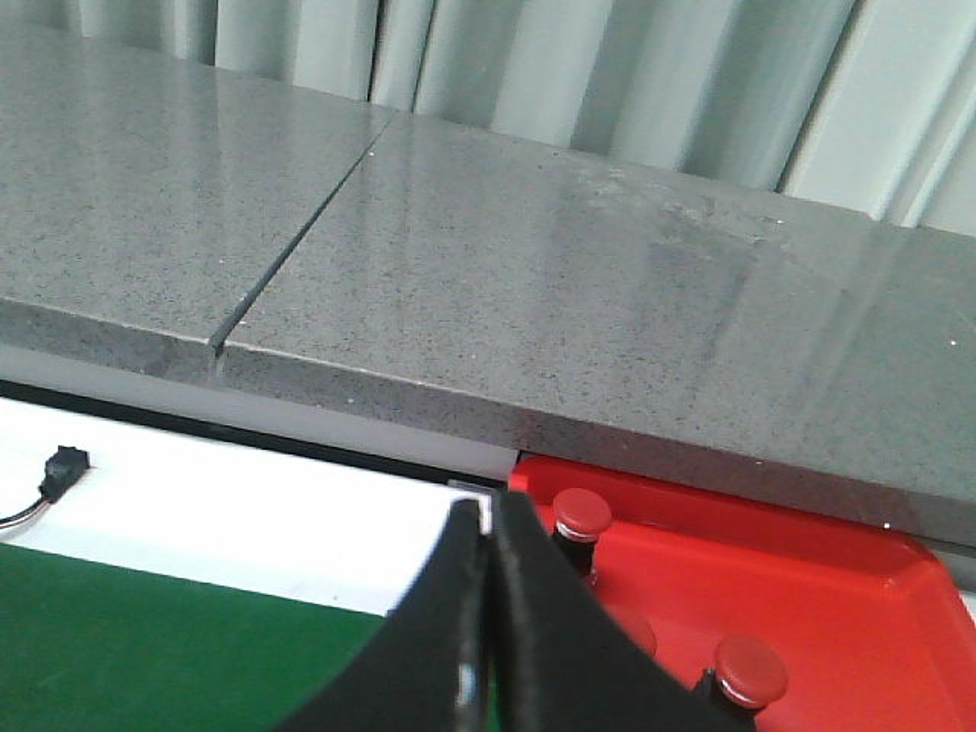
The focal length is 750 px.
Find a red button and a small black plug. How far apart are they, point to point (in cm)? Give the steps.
Red button: pixel (751, 671), depth ≈ 39.4 cm
Small black plug: pixel (66, 465), depth ≈ 50.7 cm
Gap in the image plane ≈ 42.8 cm
Depth gap = 50.7 - 39.4 = 11.3 cm
Distance = √(gap in the image plane² + depth gap²) = √(42.8² + 11.3²) = 44.3 cm
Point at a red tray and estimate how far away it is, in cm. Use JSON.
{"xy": [865, 618], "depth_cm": 54.6}
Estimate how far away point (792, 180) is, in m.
1.085
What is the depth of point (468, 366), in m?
0.552
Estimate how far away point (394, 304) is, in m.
0.607
